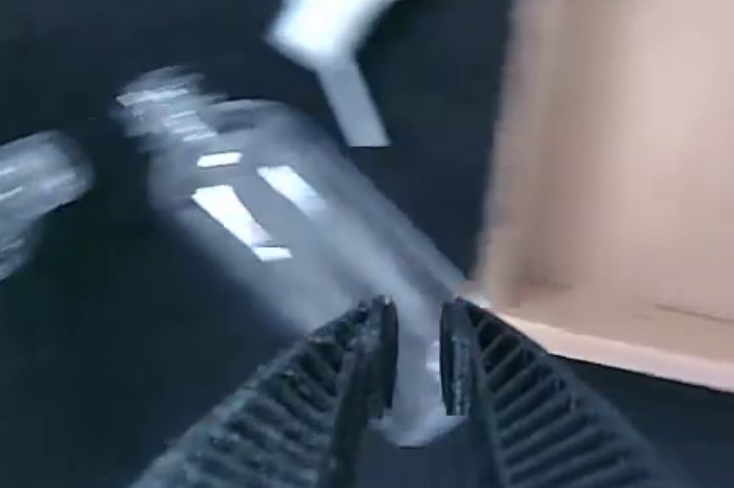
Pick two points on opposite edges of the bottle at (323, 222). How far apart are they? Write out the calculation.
Physical span: about 4.6 cm
Opposite edges: (253, 294), (365, 180)
Span in pixels = sqrt((365 - 253)^2 + (294 - 180)^2) = 160 px
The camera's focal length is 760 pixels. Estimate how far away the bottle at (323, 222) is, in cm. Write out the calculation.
Distance from the camera = focal length * physical span / span in pixels = 760 * 4.6 / 160 = 21.8 cm
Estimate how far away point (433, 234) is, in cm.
21.8
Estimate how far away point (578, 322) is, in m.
0.19
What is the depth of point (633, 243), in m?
0.22
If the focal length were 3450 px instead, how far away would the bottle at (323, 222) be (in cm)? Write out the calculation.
Distance from the camera = focal length * physical span / span in pixels = 3450 * 4.6 / 160 = 99.2 cm
